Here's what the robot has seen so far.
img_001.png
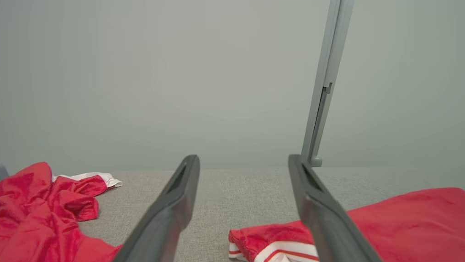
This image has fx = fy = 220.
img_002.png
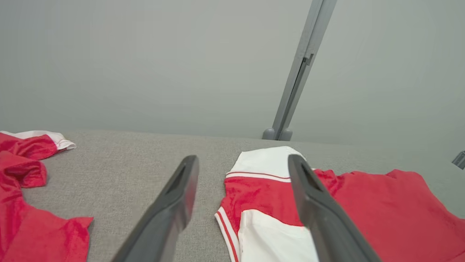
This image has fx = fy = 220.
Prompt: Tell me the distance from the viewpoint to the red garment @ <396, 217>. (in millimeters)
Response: ~315 mm.

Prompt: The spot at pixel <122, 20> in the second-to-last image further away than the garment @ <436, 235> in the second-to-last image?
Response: Yes.

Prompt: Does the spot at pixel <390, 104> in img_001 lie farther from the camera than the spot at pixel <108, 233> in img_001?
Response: Yes.

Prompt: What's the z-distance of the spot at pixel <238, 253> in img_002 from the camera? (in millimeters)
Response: ~248 mm.

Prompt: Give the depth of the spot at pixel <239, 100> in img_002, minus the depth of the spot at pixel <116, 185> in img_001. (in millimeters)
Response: 292 mm.

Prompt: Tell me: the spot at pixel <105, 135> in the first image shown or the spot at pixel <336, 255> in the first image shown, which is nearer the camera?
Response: The spot at pixel <336, 255> in the first image shown.

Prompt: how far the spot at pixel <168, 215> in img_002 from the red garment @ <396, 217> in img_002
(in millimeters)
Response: ~373 mm.

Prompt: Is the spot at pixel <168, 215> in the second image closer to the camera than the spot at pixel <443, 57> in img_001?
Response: Yes.

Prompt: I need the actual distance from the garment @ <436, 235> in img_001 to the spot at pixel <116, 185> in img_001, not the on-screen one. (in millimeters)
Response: ~487 mm.

